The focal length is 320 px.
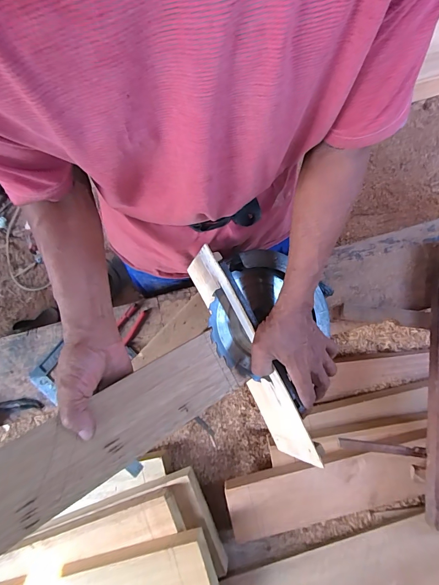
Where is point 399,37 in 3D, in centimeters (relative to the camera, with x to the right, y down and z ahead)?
(13.4, -19.1, 21.9)

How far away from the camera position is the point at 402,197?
133.2 centimetres

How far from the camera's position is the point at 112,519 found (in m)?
0.694

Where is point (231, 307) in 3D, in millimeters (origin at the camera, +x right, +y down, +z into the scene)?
(20, 19, 482)

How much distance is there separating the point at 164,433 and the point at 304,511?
1.402 feet

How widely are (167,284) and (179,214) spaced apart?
0.424 metres

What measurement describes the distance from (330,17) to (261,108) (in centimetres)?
7.2

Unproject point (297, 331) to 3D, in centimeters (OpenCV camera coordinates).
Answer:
(10.4, 4.8, 42.8)

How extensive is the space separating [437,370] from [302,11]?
636 mm

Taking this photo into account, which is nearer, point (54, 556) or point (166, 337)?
point (166, 337)

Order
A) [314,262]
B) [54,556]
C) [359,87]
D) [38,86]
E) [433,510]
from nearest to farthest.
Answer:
[38,86] < [359,87] < [314,262] < [433,510] < [54,556]

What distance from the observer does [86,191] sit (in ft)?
1.367

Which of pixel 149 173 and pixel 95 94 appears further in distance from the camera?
pixel 149 173

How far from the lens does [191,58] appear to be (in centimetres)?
19.8

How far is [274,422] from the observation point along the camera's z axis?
0.530m

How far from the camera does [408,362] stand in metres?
0.782

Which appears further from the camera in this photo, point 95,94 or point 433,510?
point 433,510

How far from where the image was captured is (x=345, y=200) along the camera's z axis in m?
0.385

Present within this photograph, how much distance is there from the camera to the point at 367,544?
0.632 meters

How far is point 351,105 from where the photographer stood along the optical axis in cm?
28.0

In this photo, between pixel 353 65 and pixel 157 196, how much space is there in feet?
0.760

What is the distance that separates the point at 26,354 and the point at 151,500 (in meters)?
0.396

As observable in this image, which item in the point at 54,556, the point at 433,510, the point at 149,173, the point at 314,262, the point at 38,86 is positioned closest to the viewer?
the point at 38,86
